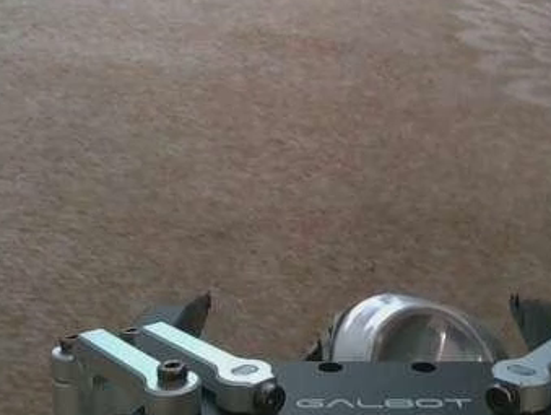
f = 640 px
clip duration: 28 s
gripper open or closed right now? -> open, fingers spread apart
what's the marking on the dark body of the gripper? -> It reads GALBOT in pale capital letters.
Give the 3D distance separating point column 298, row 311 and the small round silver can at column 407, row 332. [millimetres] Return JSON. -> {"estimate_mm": 71}
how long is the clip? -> The clip is 28 s long.
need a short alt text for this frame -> Robot gripper and round silver object on brown surface
